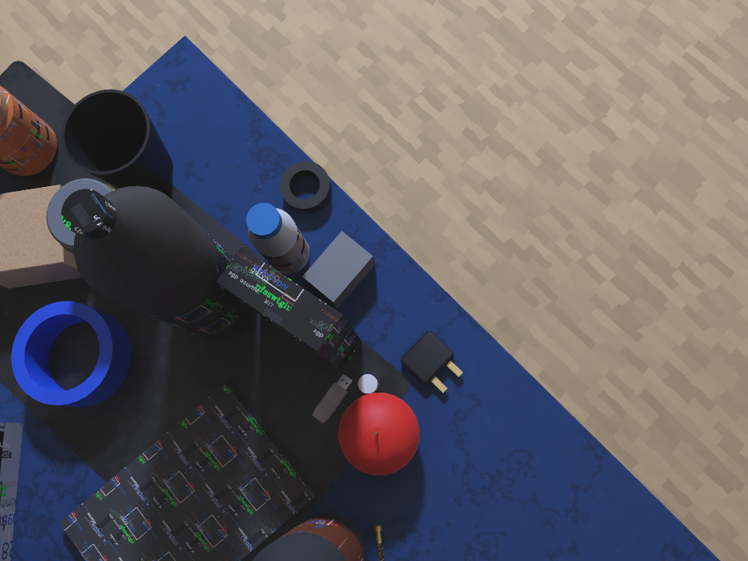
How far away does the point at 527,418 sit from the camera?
0.74 metres

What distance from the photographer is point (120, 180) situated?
0.74 meters

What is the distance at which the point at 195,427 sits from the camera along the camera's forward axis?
2.451 ft

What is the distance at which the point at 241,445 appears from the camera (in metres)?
0.74

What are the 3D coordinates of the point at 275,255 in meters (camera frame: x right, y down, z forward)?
(-0.093, -0.023, 0.712)

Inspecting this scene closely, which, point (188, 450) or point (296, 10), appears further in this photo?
point (296, 10)

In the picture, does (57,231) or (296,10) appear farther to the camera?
(296,10)

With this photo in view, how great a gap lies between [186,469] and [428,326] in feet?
0.91

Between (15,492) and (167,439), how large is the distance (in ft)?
0.55

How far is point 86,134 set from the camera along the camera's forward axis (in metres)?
0.76

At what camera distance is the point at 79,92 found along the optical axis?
1.72 metres

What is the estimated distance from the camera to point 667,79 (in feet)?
5.32

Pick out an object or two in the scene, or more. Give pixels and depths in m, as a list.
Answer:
- bottle (153, 259): 0.536 m
- cup (116, 140): 0.802 m

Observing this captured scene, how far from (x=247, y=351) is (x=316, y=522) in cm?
19.8

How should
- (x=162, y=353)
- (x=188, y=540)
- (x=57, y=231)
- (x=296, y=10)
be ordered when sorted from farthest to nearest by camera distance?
(x=296, y=10) > (x=162, y=353) > (x=188, y=540) > (x=57, y=231)

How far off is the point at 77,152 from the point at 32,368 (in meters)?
0.22

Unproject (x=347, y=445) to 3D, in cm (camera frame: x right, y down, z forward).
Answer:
(-2.4, 15.1, 69.0)

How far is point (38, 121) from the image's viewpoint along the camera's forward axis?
79.9 cm
